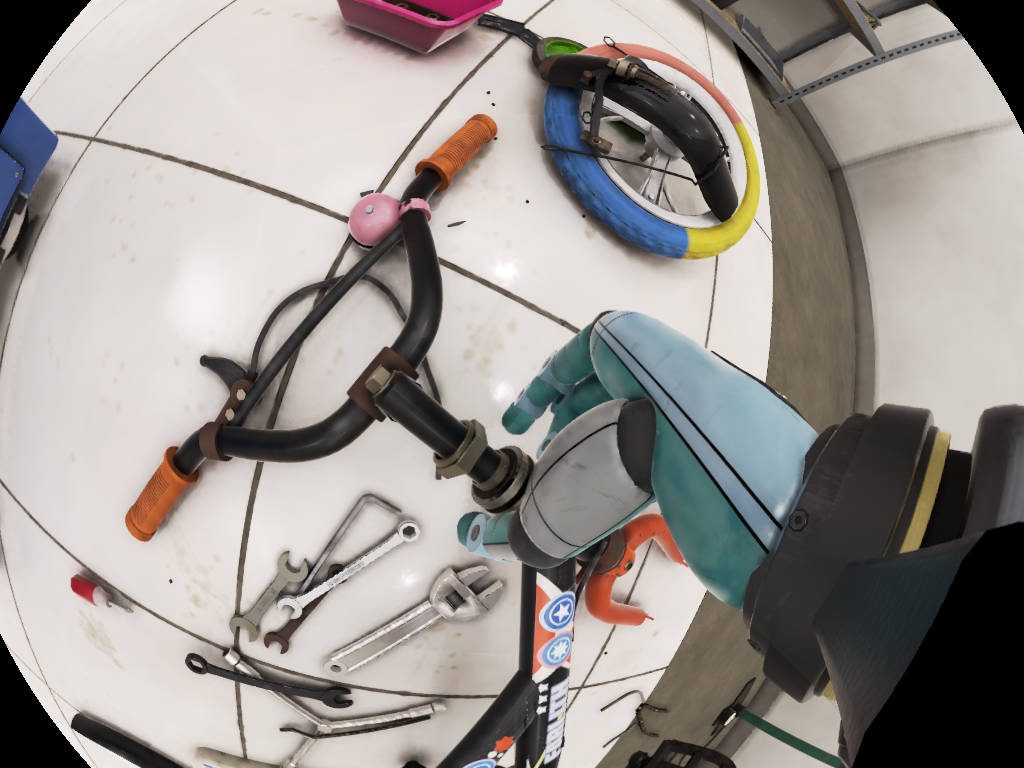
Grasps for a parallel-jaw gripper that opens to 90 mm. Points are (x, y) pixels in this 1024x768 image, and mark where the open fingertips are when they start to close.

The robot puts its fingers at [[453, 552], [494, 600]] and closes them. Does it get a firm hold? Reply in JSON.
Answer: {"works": false, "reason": "off_balance"}

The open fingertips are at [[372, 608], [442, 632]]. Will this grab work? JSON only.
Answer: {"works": true}

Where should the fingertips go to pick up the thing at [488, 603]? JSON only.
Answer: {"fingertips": [[384, 611], [419, 637]]}

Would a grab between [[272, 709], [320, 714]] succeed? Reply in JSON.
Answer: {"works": false, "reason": "slips"}

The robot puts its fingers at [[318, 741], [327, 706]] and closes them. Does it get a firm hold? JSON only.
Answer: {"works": false, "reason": "blocked"}

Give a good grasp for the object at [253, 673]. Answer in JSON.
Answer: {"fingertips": [[281, 707], [329, 710]]}

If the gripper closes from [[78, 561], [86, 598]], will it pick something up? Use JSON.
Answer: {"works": true}

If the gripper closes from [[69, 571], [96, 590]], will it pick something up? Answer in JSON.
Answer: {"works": false, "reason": "finger_hits_object"}

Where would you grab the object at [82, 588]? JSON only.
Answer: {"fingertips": [[101, 579], [109, 611]]}

